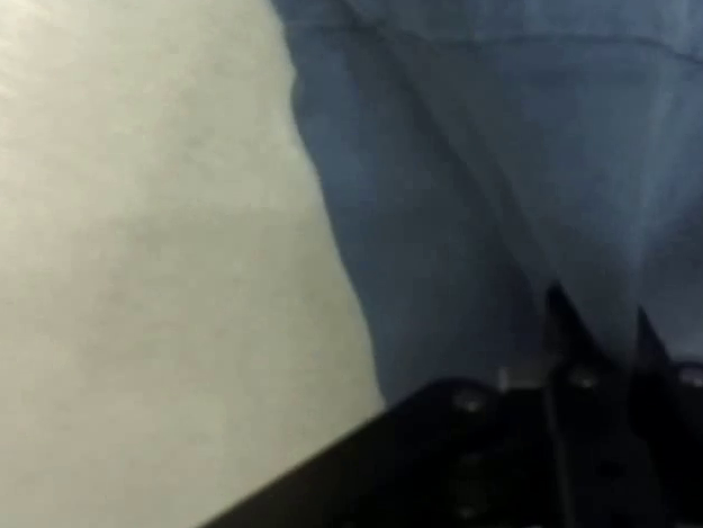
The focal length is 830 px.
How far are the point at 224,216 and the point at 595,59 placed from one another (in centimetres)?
9.2

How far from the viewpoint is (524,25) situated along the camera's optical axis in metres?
0.149

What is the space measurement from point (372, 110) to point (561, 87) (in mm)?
40

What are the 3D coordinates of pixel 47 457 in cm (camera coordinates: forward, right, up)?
(22.8, -7.9, -5.1)

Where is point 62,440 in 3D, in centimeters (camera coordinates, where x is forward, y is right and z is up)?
(22.5, -7.4, -4.6)

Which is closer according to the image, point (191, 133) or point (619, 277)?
point (619, 277)

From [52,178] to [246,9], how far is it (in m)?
0.060

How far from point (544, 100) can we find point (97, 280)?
115 mm

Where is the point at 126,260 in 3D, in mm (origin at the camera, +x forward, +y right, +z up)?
(202, -53, 1)

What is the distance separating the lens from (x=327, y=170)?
183 mm

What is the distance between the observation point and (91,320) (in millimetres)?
209

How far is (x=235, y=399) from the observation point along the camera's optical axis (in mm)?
217

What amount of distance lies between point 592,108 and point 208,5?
3.24 inches

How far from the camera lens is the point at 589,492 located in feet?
0.303

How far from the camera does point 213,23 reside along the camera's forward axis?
17.6 centimetres

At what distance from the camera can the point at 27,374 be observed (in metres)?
0.217

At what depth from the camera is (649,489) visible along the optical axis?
92 mm

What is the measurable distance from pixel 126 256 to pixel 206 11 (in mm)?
61

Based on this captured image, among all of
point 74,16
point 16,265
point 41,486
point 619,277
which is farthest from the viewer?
point 41,486

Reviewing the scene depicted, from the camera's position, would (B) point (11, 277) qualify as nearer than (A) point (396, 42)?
No

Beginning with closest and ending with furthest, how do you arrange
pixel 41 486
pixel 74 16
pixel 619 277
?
pixel 619 277 < pixel 74 16 < pixel 41 486

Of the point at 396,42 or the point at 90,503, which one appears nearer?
the point at 396,42

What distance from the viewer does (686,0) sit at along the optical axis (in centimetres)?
15.1
